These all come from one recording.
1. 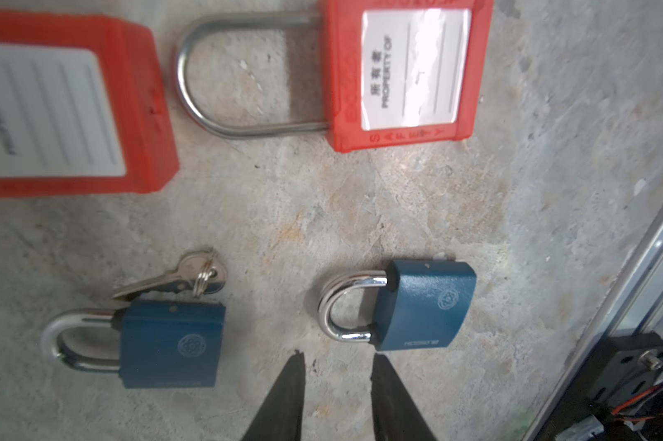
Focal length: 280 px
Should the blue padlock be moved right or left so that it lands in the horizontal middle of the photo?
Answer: right
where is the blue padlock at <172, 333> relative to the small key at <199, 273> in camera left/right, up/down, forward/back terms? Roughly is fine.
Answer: 0.01 metres to the left, 0.02 metres down, 0.00 metres back
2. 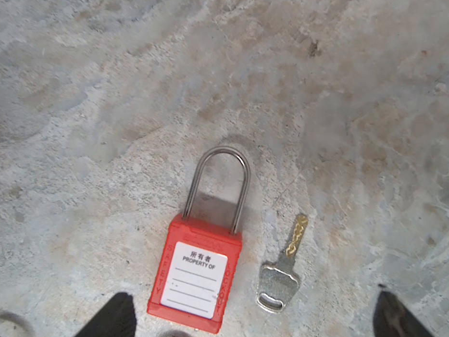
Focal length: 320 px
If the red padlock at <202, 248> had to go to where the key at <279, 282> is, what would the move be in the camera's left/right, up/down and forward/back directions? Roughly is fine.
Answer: 0.04 metres to the right, 0.03 metres down, 0.02 metres forward
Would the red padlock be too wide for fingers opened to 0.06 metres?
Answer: no
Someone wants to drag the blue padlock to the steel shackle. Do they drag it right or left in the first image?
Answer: right
